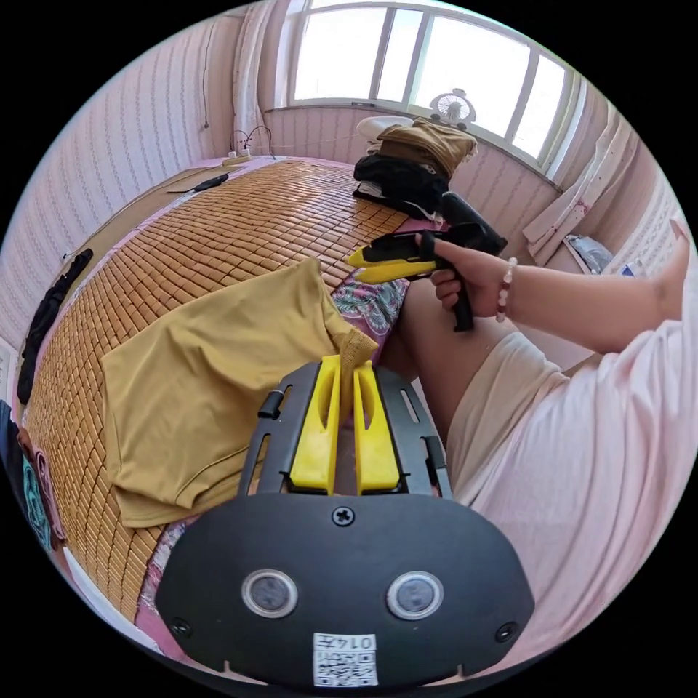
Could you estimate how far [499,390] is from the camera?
0.675ft

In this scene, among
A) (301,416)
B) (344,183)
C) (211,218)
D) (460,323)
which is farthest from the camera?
(344,183)

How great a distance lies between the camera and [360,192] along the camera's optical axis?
1.799 ft

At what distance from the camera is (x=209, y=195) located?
566 millimetres

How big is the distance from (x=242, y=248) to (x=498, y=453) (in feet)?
1.92

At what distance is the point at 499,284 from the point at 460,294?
5.2 centimetres

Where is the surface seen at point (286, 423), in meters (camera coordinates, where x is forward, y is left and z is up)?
(0.077, 0.026, -0.027)

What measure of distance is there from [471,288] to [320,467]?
0.26 m

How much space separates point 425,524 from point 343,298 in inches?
13.67

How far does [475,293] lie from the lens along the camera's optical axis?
0.23 metres

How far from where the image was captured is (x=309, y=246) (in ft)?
1.35

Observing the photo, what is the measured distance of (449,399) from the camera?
26.5 centimetres

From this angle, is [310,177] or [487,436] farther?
[310,177]

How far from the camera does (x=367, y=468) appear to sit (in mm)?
63

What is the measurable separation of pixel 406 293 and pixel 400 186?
0.38 metres

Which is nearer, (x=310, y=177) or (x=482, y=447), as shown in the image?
(x=482, y=447)

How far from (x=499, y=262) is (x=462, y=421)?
199mm

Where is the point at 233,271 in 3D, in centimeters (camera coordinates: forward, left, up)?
(35.7, 24.4, 17.2)

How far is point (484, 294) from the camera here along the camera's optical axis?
21.5 cm

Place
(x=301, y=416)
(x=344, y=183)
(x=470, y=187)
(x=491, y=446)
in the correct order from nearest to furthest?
(x=301, y=416)
(x=491, y=446)
(x=344, y=183)
(x=470, y=187)

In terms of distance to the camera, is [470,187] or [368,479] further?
[470,187]

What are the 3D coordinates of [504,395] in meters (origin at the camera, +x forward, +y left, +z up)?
(0.199, -0.181, -0.047)

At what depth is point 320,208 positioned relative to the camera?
1.679 ft
